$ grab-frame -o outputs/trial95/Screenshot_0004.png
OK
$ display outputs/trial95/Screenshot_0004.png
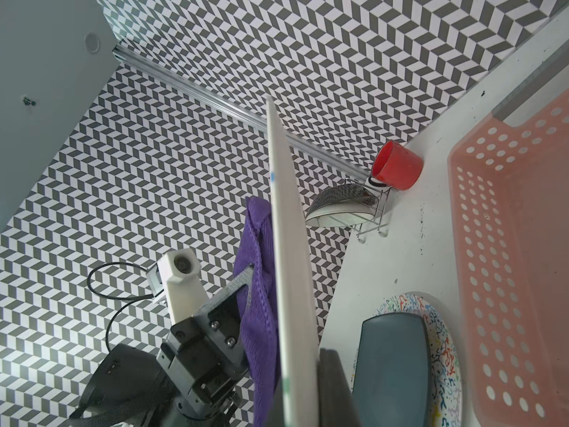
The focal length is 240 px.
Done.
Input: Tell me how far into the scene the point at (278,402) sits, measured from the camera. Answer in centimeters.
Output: 6.3
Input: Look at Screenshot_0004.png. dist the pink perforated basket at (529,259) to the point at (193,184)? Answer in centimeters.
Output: 79.1
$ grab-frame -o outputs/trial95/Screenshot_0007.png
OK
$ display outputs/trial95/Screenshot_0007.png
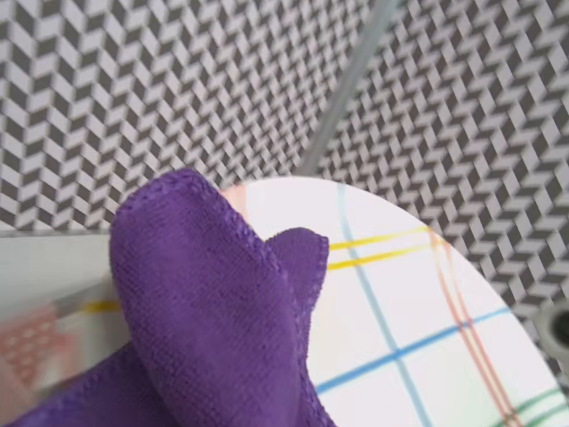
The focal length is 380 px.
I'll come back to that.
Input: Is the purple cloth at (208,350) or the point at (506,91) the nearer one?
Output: purple cloth at (208,350)
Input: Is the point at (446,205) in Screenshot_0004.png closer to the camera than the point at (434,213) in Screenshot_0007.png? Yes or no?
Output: Yes
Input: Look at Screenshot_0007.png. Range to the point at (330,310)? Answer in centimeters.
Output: 16.9
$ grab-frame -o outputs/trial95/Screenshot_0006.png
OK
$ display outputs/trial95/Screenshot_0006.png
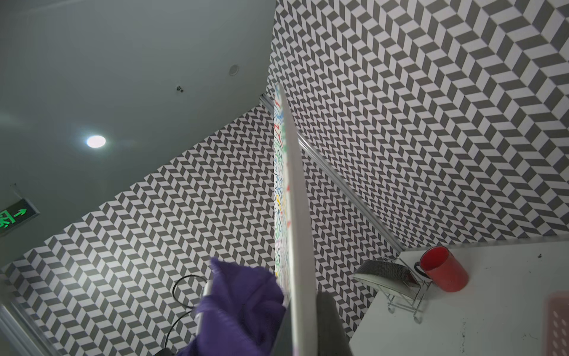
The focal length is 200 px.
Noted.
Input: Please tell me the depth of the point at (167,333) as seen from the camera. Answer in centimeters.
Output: 62.6
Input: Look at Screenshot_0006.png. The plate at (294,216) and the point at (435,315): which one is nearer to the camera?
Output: plate at (294,216)
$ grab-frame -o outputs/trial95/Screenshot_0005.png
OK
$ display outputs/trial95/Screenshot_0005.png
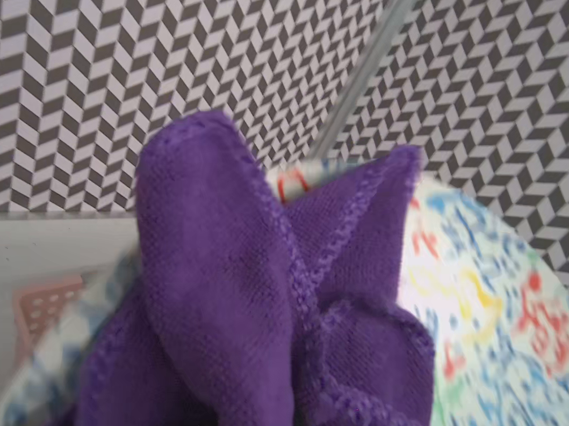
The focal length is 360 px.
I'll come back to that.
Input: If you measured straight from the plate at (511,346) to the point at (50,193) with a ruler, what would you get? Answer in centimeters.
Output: 55.9
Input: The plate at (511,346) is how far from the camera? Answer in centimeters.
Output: 18.3
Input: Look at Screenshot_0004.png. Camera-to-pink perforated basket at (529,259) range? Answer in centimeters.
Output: 24.0
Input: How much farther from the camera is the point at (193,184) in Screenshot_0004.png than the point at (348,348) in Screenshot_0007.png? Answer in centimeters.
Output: 62.2
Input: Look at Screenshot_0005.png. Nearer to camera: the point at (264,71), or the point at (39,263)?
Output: point at (39,263)
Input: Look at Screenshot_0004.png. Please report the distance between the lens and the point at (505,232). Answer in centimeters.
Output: 25.6
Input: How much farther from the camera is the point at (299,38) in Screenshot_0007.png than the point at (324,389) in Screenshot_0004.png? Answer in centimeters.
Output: 61.8
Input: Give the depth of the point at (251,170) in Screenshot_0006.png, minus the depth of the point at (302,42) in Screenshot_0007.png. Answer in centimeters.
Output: 15.6
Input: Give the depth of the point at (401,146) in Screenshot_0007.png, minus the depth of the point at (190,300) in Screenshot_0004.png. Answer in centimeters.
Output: 52.6
